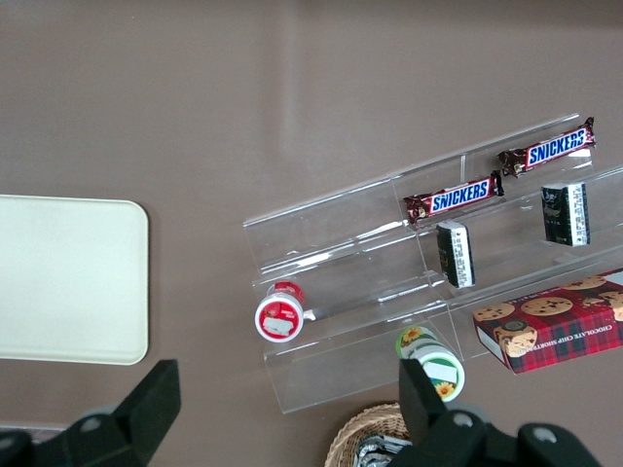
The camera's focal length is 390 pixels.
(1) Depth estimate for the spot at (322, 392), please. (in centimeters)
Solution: 50.2 centimeters
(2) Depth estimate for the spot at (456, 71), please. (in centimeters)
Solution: 56.3 centimeters
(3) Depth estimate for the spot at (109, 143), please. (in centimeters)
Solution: 58.3 centimeters
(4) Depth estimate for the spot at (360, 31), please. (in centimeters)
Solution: 55.8 centimeters
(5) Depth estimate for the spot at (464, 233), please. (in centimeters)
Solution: 43.3 centimeters
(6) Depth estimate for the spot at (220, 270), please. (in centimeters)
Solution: 59.7 centimeters
